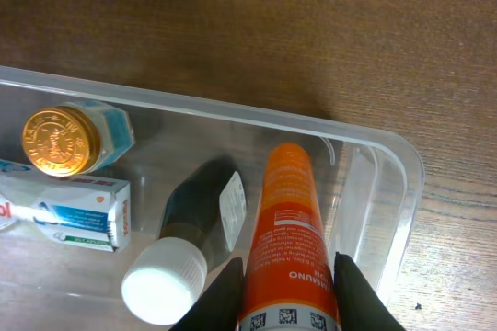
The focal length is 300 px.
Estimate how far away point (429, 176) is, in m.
0.217
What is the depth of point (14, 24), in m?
0.202
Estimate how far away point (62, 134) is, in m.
0.163
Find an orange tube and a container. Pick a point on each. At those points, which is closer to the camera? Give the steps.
Orange tube: pixel (289, 298), depth ≈ 7.1 cm
Container: pixel (78, 137), depth ≈ 16.4 cm
Depths: 7.1 < 16.4
Answer: orange tube
